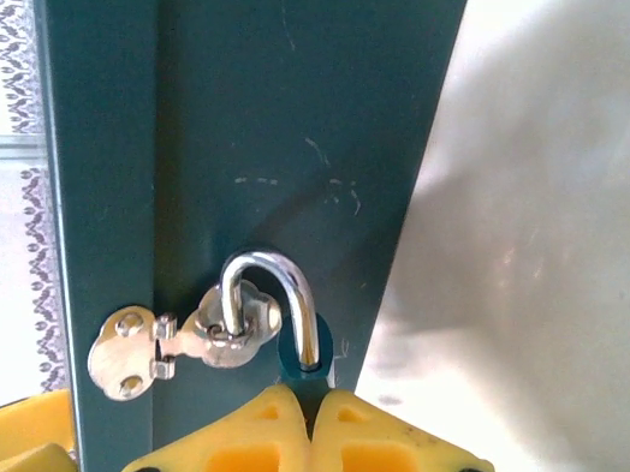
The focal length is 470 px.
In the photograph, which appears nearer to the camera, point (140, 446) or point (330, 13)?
point (330, 13)

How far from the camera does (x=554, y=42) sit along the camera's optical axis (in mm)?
79

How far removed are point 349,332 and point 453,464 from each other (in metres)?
0.06

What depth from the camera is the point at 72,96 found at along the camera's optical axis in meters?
0.07

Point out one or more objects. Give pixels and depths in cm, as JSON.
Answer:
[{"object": "hasp", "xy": [136, 356], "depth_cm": 9.4}]

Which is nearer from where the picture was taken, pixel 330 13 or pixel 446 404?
pixel 330 13

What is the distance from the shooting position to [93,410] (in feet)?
0.32

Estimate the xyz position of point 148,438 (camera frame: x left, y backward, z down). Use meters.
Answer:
(0.039, -0.110, 0.048)

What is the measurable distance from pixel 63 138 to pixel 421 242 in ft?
0.25

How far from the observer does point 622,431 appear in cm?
7.5

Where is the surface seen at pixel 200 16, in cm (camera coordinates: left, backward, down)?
(1.8, -7.3, -3.4)

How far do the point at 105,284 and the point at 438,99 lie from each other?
0.252 ft

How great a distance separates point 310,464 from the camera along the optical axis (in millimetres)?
65

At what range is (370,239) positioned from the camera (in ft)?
0.37

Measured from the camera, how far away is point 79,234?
0.08 metres

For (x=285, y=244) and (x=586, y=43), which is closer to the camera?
(x=586, y=43)

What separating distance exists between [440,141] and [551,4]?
3.3cm

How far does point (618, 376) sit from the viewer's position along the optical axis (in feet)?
0.25
